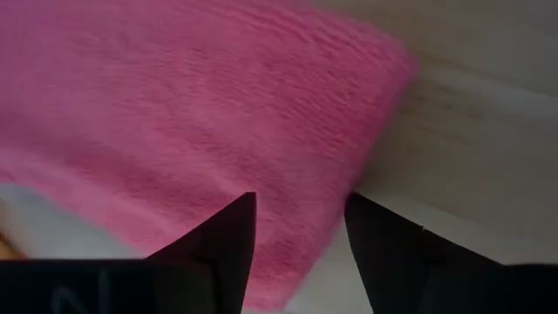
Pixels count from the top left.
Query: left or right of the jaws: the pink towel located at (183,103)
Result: Left.
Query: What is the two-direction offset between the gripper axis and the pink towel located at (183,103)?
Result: Left: 0.052 meters / up: 0.037 meters.
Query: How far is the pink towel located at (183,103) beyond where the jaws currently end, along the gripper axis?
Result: 0.024 meters.
